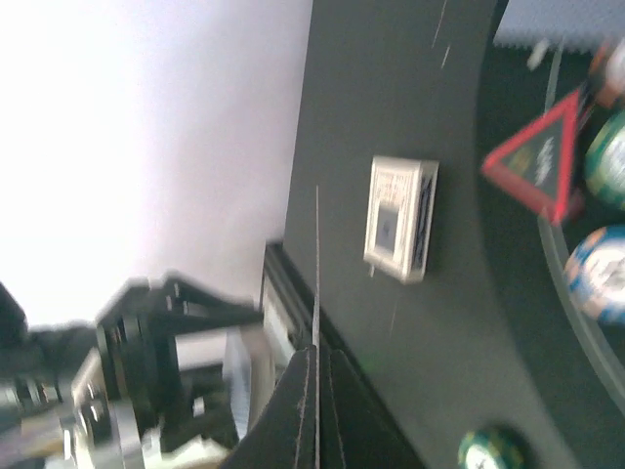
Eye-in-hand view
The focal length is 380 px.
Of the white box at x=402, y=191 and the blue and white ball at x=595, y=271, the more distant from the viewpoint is the white box.
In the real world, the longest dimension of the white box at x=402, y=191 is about 4 in.
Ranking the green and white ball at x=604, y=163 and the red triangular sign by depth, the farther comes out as the red triangular sign.
